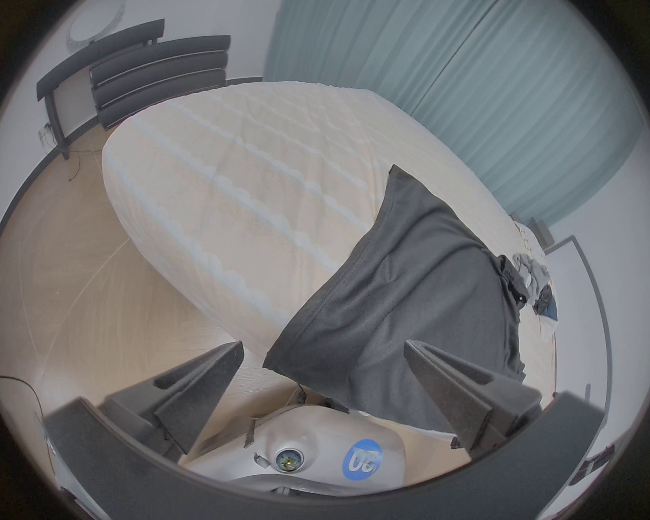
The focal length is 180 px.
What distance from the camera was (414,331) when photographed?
0.18 meters

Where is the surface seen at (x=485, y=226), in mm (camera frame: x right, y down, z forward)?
(548, -114, 461)

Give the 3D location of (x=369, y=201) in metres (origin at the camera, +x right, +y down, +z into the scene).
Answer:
(0.066, -0.086, 0.247)

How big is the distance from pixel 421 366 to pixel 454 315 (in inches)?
8.32

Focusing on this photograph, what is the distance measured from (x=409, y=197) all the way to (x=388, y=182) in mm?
46

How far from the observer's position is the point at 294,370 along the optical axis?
14.6 centimetres

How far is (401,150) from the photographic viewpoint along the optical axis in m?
0.42

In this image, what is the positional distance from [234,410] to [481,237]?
2.903 feet

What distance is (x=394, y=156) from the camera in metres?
0.37

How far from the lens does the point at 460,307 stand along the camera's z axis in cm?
23.0

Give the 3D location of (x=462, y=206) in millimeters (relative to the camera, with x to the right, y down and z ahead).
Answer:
(409, -157, 425)

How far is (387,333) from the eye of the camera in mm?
167

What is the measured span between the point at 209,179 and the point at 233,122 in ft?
0.49

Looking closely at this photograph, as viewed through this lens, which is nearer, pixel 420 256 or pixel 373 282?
pixel 373 282

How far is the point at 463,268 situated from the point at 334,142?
34.4 cm

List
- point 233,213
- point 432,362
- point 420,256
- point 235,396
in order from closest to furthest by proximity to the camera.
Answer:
point 432,362, point 233,213, point 420,256, point 235,396

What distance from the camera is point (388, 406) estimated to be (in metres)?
0.14

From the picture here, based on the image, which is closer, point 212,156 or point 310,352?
point 310,352

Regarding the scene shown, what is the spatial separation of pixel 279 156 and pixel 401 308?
0.845ft

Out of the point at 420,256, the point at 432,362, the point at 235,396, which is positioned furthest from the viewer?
the point at 235,396

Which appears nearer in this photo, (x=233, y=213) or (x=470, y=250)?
(x=233, y=213)

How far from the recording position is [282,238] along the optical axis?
0.17 meters

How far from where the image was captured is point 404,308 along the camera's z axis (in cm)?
18.7
